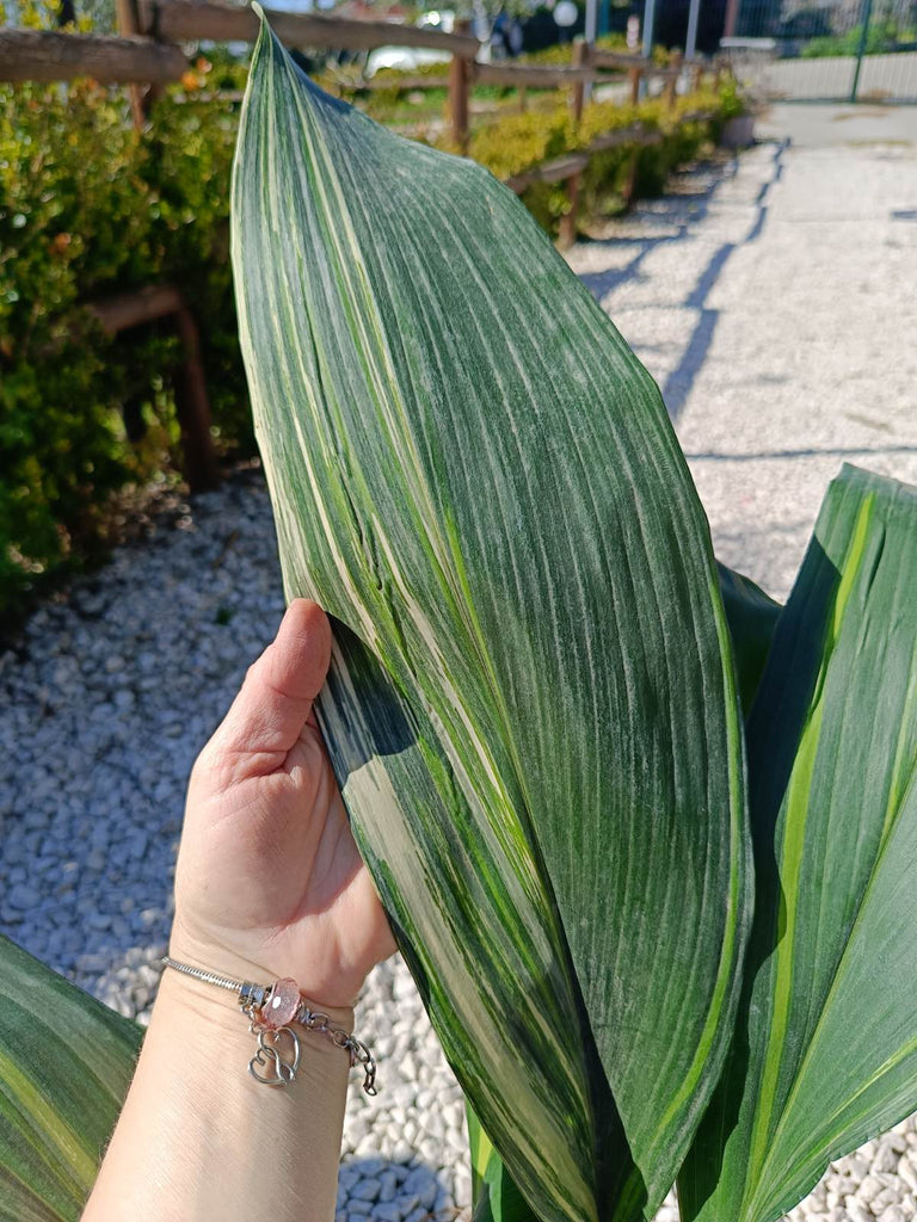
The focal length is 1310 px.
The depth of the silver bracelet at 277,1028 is 374 mm.
